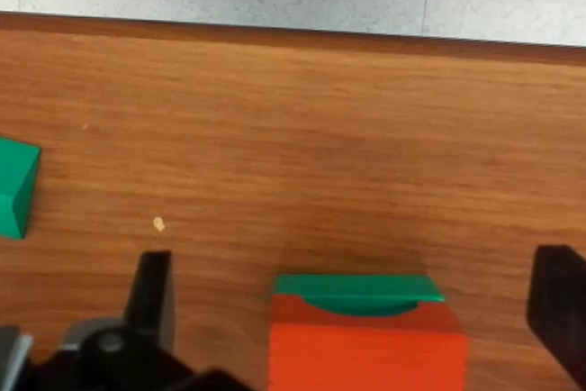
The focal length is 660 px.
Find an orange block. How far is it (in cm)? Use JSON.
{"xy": [353, 366], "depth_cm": 21.5}
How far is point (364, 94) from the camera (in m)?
0.256
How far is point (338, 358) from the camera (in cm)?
21.5
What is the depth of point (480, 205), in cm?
25.9
